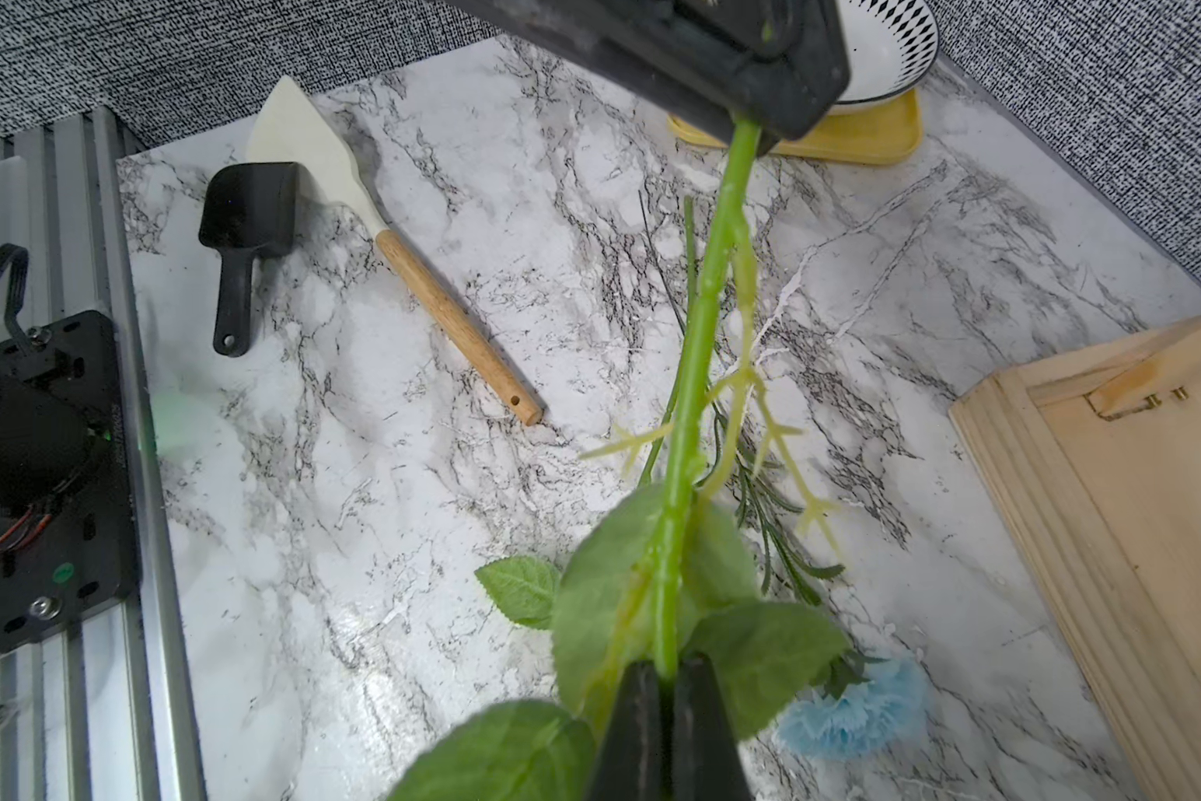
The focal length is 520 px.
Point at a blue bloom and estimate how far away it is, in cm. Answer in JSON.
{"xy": [847, 726], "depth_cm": 22.9}
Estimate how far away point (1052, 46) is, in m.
0.45
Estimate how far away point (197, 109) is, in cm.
48.9
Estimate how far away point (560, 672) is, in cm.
9.8
